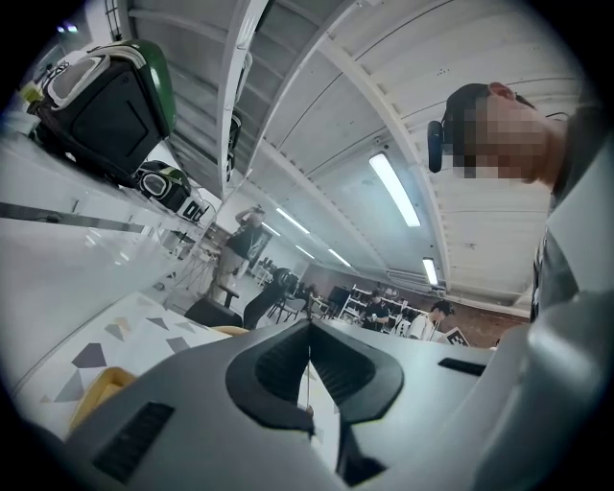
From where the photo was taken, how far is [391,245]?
3262 mm

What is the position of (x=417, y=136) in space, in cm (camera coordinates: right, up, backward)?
(118.2, 116.5, -109.6)

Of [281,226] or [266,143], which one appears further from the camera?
[281,226]

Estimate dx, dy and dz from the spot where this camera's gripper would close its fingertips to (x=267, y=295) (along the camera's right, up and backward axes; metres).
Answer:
(-0.361, -0.395, -1.128)

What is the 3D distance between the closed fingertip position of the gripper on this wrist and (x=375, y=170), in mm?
1777

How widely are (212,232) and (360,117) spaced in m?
5.008

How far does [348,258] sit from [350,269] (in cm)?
43.7

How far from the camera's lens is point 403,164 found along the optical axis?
1.496 meters

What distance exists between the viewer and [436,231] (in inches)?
72.08

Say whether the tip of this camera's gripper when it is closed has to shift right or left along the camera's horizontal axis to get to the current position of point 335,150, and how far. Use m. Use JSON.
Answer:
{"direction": "right", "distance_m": 0.413}

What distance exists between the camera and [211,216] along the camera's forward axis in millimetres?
2301

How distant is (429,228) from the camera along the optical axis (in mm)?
2127

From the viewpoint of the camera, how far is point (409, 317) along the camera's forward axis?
322.5 cm

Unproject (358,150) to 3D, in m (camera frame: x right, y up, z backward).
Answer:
(0.696, 1.293, -1.685)

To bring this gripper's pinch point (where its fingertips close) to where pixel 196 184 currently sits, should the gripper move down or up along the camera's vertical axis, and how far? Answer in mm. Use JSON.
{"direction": "up", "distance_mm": 784}

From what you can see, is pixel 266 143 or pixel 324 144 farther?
pixel 266 143

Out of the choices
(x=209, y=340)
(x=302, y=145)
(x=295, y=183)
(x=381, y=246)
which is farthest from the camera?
(x=381, y=246)

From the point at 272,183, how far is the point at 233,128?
3.190 metres

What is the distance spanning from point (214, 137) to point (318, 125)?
5.501 feet

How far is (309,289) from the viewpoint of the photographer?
4726mm

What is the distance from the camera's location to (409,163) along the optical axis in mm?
1260

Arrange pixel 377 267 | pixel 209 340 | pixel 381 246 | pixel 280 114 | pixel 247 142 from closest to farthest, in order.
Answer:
pixel 209 340 < pixel 247 142 < pixel 280 114 < pixel 381 246 < pixel 377 267

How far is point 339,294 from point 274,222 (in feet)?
10.787

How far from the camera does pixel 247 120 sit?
823mm

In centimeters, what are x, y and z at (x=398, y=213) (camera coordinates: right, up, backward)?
(163.5, 58.0, -229.7)

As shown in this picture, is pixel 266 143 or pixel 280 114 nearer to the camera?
pixel 280 114

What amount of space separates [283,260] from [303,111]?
400.1cm
